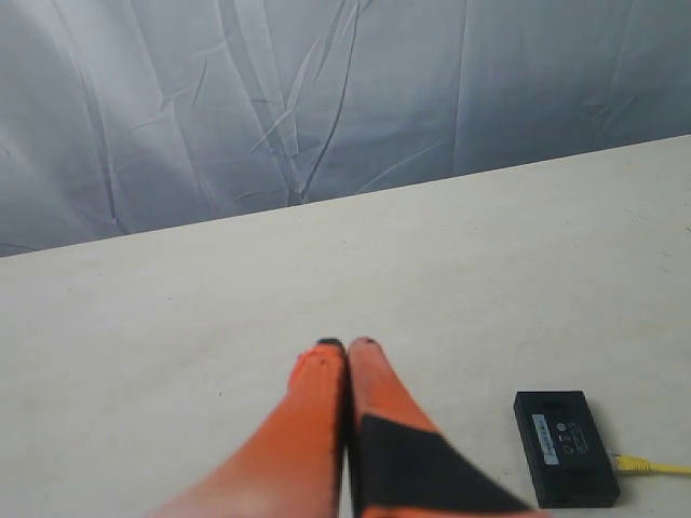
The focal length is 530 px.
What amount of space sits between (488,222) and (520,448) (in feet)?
0.970

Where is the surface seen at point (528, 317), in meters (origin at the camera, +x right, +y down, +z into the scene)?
(0.186, 0.083, 0.537)

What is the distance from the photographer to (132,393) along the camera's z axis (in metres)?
0.489

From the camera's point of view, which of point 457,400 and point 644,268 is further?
point 644,268

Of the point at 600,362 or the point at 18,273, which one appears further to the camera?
the point at 18,273

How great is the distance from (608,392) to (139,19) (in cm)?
64.2

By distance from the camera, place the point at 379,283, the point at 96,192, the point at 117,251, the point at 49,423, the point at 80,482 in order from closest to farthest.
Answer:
1. the point at 80,482
2. the point at 49,423
3. the point at 379,283
4. the point at 117,251
5. the point at 96,192

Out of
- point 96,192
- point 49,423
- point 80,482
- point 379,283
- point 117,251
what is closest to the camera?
point 80,482

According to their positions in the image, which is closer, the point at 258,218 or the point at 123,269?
the point at 123,269

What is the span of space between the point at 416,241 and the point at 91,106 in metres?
0.450

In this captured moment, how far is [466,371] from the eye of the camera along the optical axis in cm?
49.0

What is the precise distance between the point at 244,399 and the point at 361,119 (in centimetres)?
46.8

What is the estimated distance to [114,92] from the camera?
68.9 cm

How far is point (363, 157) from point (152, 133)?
0.313 meters

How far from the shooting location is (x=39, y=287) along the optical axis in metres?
0.601

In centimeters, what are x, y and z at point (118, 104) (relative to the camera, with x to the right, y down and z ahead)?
(-29.4, -17.1, 69.9)

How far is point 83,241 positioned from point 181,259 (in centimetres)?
25.1

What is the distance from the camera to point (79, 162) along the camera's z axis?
0.727 meters

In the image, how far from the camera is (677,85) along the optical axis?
35.33 inches

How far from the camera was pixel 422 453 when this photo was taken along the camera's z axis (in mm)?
74

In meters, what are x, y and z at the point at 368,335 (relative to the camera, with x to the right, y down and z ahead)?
(0.025, 0.099, 0.528)

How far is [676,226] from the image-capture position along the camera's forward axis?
0.638 m

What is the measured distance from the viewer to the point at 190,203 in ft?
2.687
